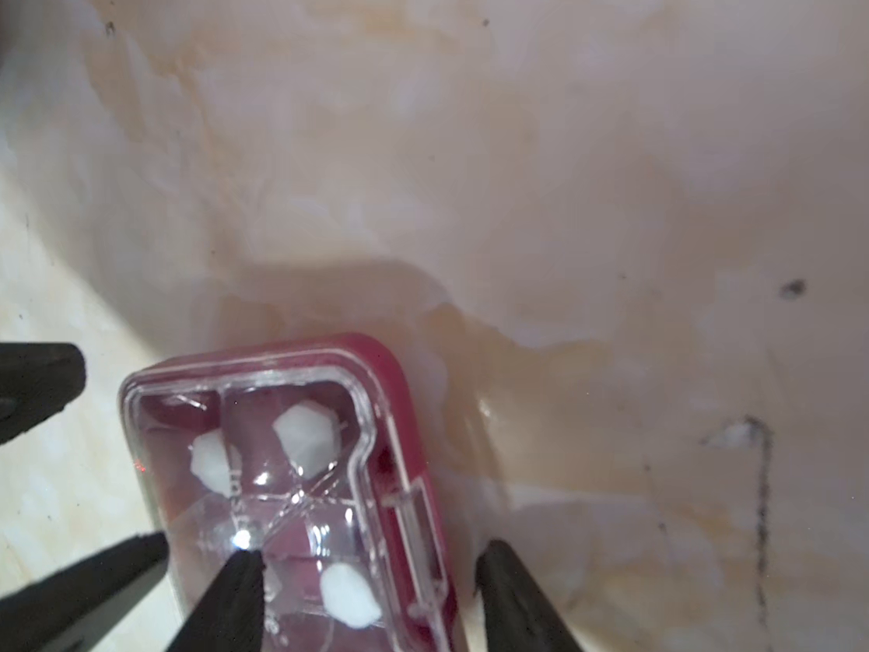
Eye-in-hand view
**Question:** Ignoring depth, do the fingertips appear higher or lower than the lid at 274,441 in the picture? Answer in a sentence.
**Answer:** The fingertips are lower in the picture.

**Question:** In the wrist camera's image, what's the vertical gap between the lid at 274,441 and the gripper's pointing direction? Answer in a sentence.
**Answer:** To line the gripper up with the lid at 274,441 in its own frame, it must move 1.6 cm up.

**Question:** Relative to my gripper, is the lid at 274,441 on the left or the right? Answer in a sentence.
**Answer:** In this image, the lid at 274,441 sits on the gripper's left.

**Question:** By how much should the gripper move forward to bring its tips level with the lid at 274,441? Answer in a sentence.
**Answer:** The gripper's remaining advance to be level with the lid at 274,441 is 1.7 cm.

